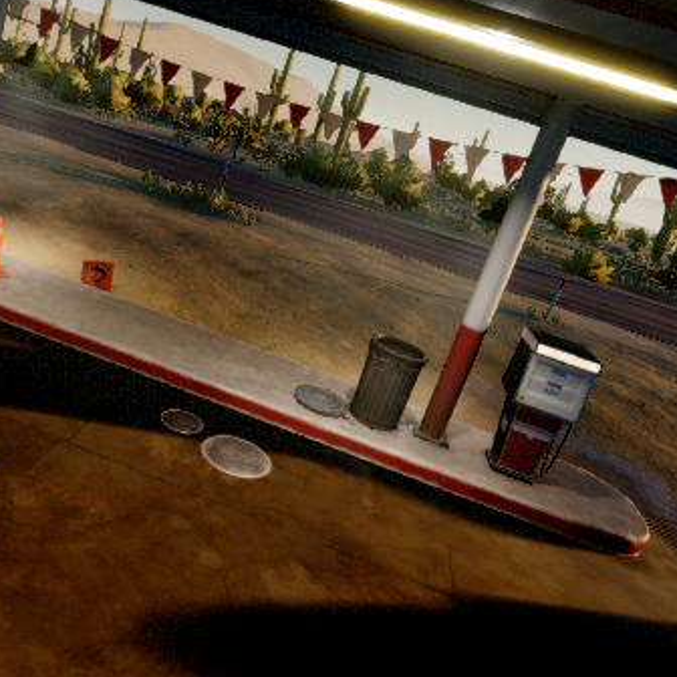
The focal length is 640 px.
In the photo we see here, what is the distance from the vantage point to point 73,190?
42.7ft

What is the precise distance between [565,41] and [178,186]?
1300 cm

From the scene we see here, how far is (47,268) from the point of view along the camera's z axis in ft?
28.8

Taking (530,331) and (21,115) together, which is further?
(21,115)

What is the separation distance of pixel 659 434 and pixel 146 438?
8623 mm

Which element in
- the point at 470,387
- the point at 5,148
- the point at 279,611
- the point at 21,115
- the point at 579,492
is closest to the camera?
the point at 279,611

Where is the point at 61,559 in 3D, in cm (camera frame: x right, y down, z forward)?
(-182, 141, 424)

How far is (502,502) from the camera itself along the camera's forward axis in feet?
23.2

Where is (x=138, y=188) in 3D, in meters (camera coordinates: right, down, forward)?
(-5.05, -3.78, 15.38)

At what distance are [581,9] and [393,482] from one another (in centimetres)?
460

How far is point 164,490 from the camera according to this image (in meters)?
5.29

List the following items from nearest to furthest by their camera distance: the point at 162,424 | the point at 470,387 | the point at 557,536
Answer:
the point at 162,424 → the point at 557,536 → the point at 470,387

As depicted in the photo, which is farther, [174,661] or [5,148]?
[5,148]

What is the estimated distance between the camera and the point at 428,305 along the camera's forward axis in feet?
44.8

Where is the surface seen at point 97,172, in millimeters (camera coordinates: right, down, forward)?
(-6156, -4250, 15491)

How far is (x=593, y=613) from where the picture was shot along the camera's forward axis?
19.7ft

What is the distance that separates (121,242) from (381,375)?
238 inches

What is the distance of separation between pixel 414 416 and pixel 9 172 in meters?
10.2

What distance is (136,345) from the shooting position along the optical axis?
23.3 ft

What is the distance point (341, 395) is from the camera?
7.87 m

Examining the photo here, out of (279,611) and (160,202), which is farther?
(160,202)

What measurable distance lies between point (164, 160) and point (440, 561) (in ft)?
59.8

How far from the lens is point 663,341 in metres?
17.7
